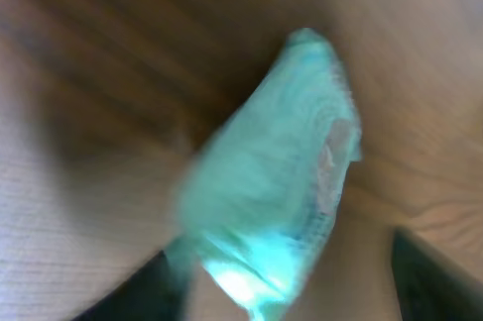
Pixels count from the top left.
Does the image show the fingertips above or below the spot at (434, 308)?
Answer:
In the image, the fingertips are above the spot at (434, 308).
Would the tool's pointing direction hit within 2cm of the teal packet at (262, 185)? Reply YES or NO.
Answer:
YES
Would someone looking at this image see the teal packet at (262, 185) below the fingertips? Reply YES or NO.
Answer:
NO.
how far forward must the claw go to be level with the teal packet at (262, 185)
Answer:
Looks like 3cm.
